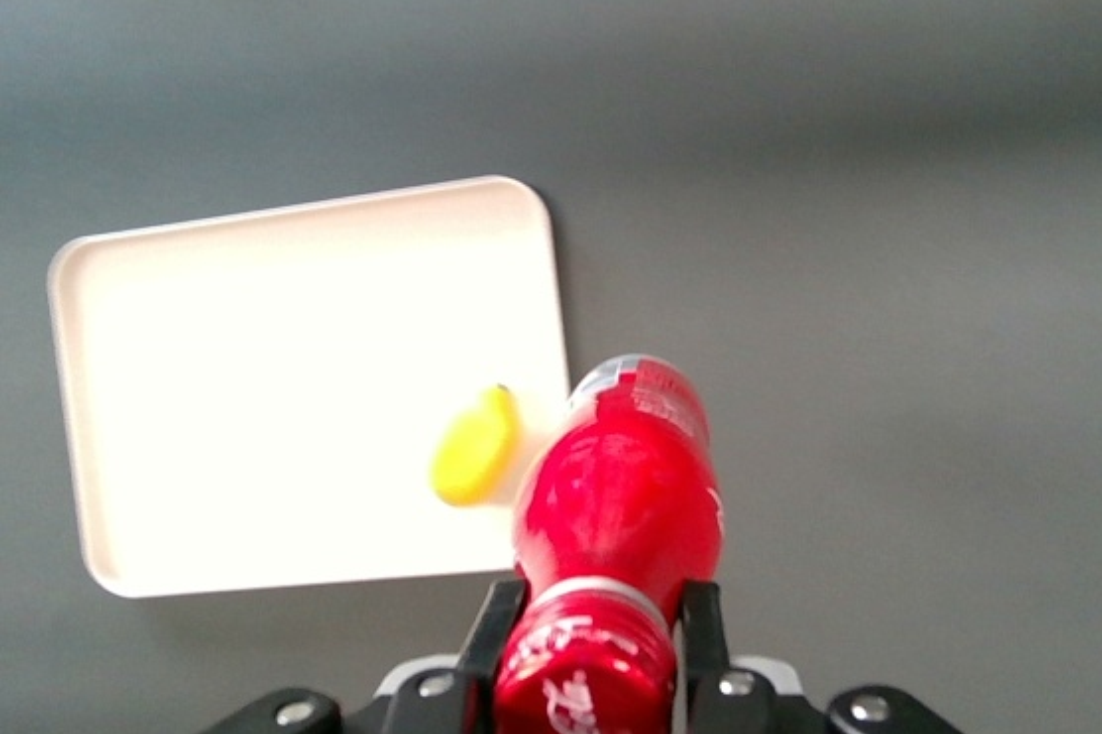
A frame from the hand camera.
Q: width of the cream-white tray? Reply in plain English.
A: Somewhere near 26 centimeters.
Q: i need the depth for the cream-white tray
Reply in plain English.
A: I'd say 54 centimeters.
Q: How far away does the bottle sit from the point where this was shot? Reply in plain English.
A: About 15 centimeters.
